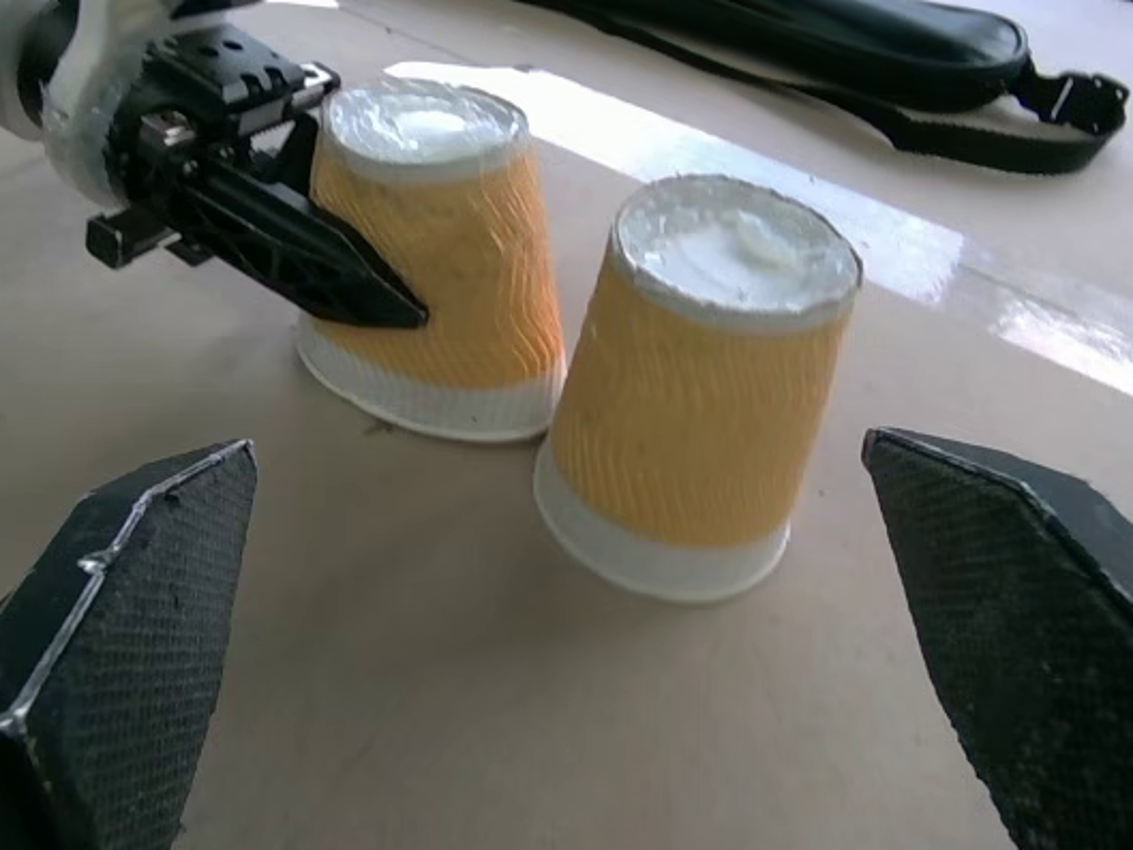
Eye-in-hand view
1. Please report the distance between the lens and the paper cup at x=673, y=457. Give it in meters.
around 0.187 m
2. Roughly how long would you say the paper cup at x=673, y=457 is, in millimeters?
around 99 mm
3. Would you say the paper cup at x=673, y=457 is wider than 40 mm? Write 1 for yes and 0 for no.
1
